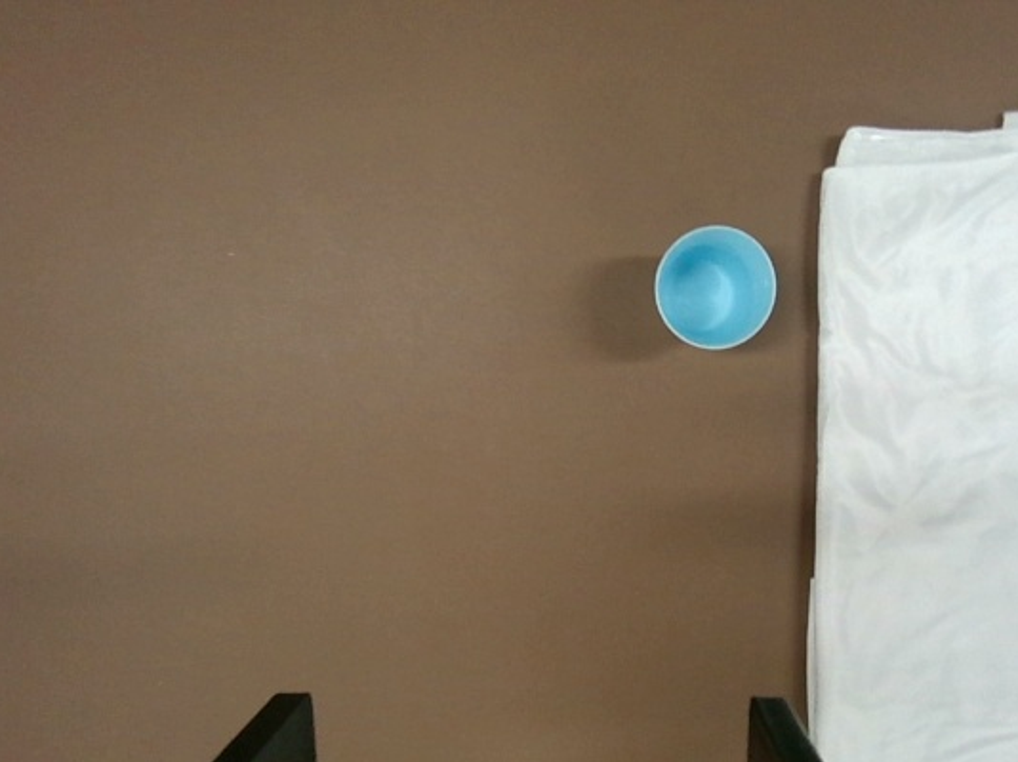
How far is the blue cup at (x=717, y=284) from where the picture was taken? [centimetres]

54.3cm

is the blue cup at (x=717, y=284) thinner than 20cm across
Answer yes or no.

yes

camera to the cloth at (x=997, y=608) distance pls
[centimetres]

56.7cm

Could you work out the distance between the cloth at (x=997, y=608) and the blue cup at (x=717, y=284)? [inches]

13.0in

